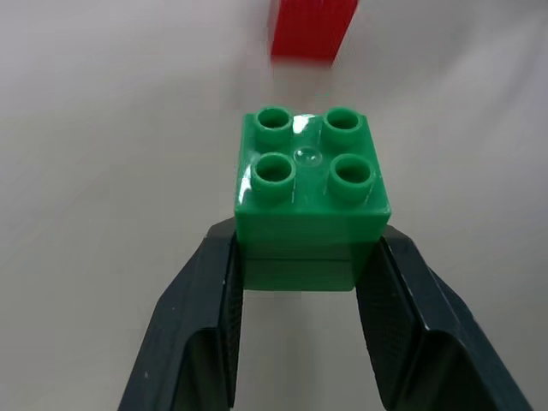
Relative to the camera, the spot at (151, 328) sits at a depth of 61 mm.
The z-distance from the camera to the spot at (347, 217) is 72 mm.
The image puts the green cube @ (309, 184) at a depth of 77 mm.
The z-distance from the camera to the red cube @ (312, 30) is 161 mm.
